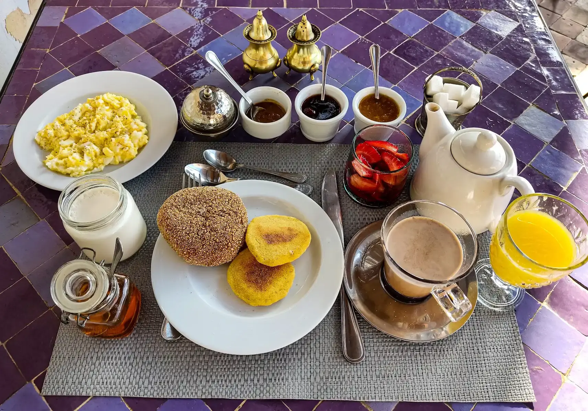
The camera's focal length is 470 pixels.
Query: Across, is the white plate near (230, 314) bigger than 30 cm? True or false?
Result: false
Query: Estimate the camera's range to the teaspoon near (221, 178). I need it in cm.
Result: 60.6
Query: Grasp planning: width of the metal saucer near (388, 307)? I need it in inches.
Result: 5.6
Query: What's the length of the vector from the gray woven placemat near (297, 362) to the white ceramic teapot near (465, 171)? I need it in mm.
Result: 270
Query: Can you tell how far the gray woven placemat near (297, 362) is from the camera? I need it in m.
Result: 0.493
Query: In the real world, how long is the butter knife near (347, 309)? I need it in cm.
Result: 21.1
